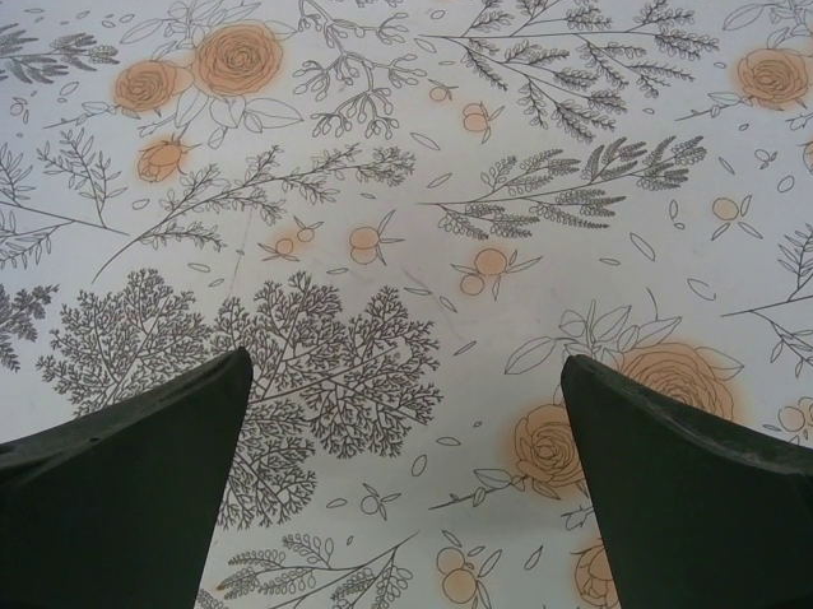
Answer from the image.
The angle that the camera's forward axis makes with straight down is 17 deg.
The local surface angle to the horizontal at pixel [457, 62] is 0 deg.
